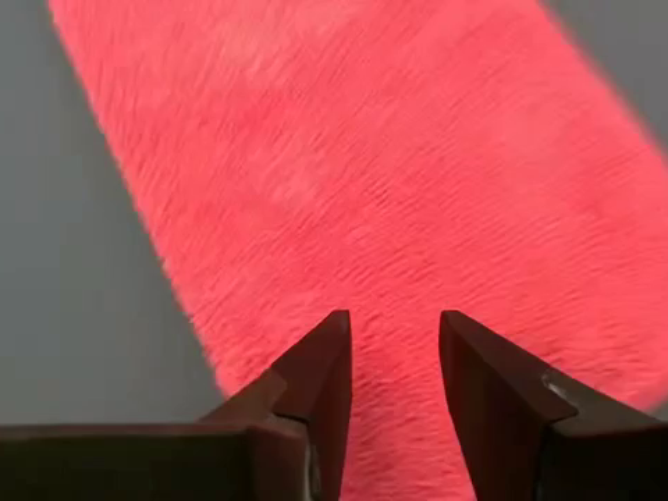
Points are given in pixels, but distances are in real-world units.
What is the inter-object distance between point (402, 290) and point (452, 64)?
0.08 m

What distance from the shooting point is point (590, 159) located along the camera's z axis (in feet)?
0.49

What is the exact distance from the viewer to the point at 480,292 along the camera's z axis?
0.14 metres

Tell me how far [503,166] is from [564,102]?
3.3 centimetres

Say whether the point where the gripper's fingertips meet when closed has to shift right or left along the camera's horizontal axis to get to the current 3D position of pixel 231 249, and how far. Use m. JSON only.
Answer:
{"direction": "left", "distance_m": 0.049}

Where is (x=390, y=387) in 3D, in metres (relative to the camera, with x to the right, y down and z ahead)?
(0.018, 0.043, 0.140)

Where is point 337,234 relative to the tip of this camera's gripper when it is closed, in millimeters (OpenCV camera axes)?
(-14, -25, 44)

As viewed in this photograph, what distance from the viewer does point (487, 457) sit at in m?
0.08

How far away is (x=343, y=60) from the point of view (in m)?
0.17

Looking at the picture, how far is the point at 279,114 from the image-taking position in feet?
0.54

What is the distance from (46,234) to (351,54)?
13.0 centimetres

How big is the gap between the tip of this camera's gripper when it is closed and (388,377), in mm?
38

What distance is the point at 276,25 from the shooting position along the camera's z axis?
17.0cm

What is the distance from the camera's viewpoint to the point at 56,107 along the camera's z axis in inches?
7.09

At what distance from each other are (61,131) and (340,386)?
0.522 ft

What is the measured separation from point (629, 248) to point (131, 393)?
0.17 m

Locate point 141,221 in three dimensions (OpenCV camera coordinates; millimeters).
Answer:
(-69, -10, 164)

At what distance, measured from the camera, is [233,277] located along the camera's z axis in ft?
0.50

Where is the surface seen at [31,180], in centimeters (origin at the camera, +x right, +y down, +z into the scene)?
(-11.4, -2.7, 17.4)

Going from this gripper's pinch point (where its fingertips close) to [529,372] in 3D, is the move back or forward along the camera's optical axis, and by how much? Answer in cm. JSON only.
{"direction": "back", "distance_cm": 3.7}

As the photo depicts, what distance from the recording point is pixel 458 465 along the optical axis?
13.4cm

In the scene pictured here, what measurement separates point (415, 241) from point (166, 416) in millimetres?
99
